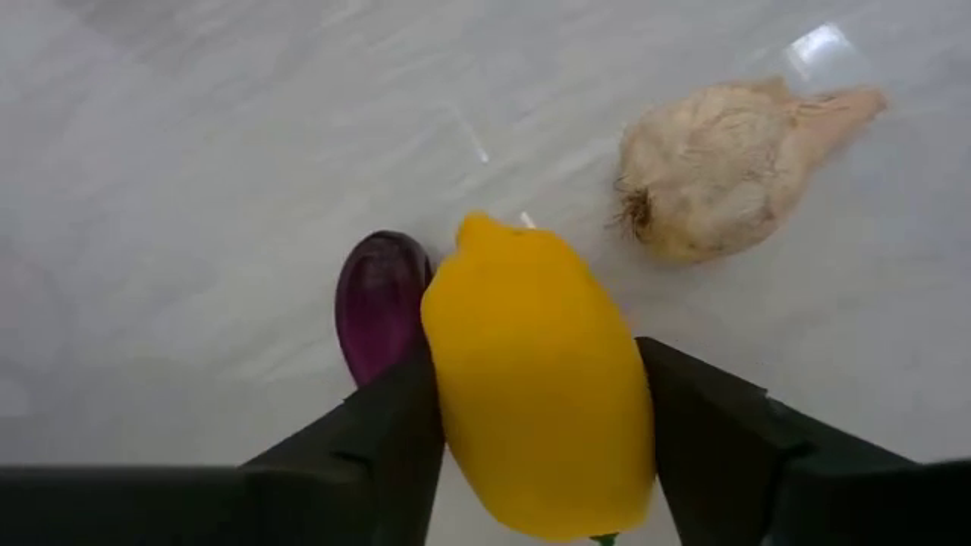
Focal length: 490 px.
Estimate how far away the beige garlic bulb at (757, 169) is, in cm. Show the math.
Physical size ≈ 3.3 cm
Edge pixels: (724, 84), (779, 223)
Size in the image = sqrt((779 - 724)^2 + (223 - 84)^2) = 149 px
Distance = focal length * physical size / size in the image = 490 * 3.3 / 149 = 10.9 cm
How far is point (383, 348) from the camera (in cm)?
11.9
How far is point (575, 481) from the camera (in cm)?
8.6
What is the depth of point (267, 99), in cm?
14.8
